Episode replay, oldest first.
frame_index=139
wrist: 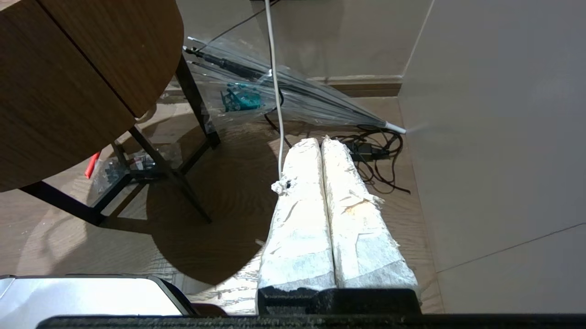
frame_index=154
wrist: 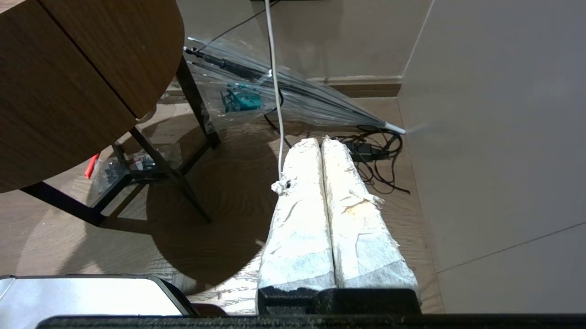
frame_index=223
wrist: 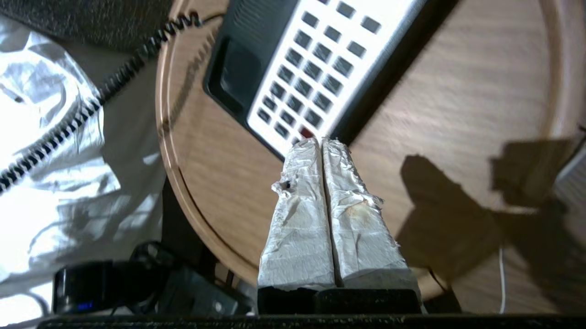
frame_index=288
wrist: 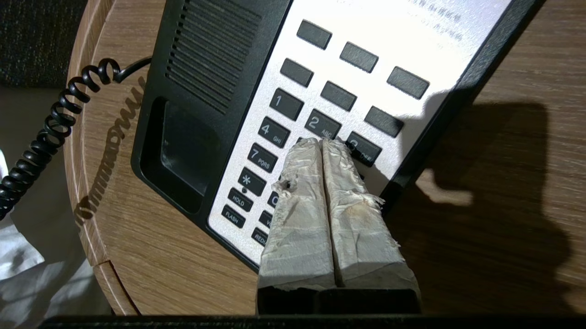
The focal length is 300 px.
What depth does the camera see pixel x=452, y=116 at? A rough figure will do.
11 centimeters

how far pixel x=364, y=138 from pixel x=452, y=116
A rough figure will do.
3 centimeters

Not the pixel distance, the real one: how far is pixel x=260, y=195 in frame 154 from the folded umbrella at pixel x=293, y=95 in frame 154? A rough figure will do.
28 centimeters

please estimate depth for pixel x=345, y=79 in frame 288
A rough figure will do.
12 centimeters

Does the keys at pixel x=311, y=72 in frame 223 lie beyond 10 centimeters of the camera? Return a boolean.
True

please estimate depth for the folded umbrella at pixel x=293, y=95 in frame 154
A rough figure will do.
79 centimeters

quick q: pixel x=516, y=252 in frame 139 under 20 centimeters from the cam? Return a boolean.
False

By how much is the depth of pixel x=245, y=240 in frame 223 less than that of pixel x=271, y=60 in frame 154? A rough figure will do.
40 centimeters

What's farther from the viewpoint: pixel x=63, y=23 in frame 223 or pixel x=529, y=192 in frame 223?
Pixel x=63, y=23 in frame 223

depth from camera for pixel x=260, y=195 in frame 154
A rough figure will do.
77 centimeters

